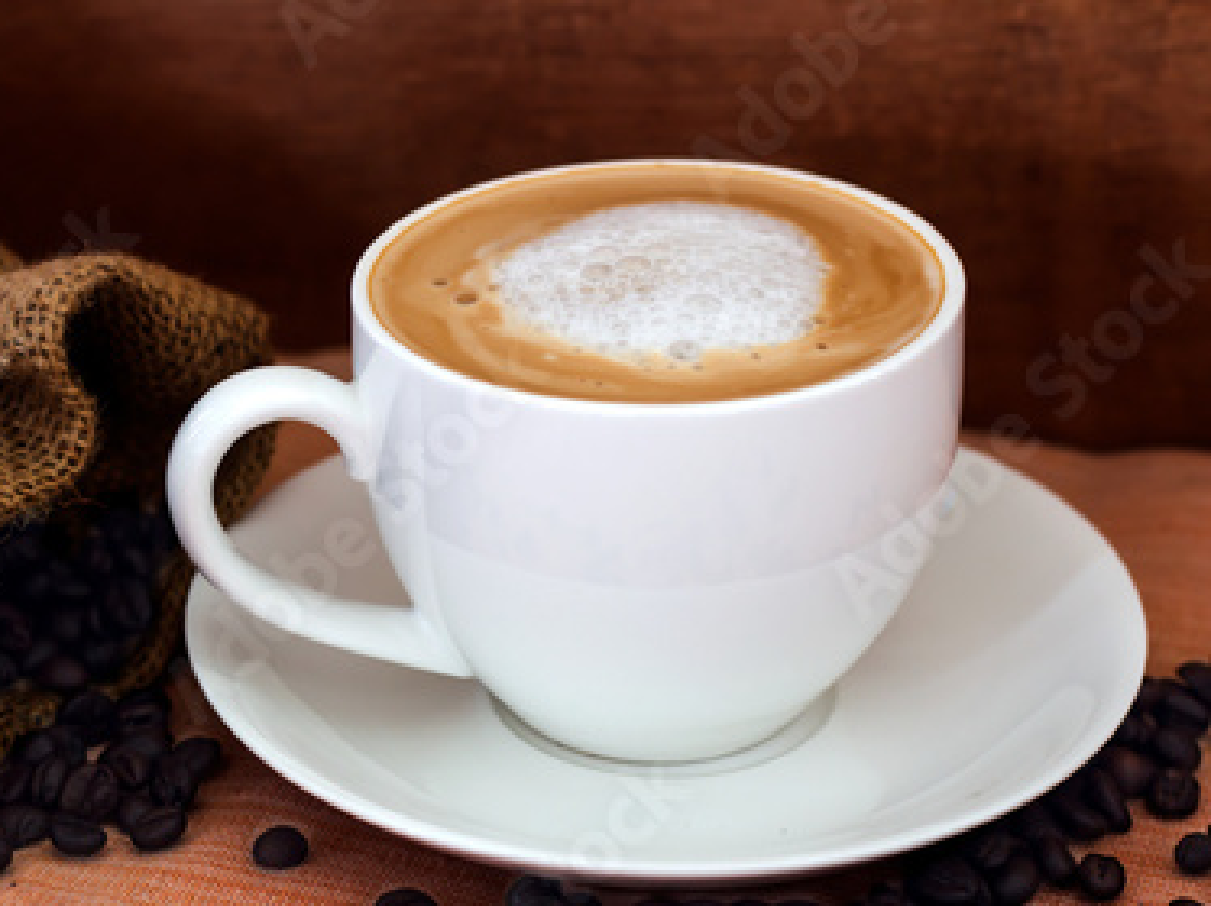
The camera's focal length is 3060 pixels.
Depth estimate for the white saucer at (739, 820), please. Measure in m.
0.467 meters
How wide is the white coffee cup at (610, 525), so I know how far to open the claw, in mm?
87 millimeters
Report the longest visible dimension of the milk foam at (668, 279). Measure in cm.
5.0 centimeters
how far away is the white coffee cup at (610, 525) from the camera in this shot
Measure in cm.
44.5 centimeters
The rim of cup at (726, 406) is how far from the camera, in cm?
43.5 centimeters
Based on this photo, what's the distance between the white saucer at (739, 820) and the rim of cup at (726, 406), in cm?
7.0 centimeters
